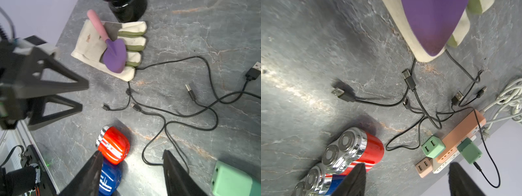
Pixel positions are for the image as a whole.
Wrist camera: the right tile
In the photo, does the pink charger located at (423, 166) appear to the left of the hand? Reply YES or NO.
NO.

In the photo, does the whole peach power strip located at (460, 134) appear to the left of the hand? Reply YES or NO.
NO.

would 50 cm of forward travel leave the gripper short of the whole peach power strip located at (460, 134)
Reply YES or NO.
NO.

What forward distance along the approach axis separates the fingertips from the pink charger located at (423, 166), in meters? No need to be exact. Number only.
0.18

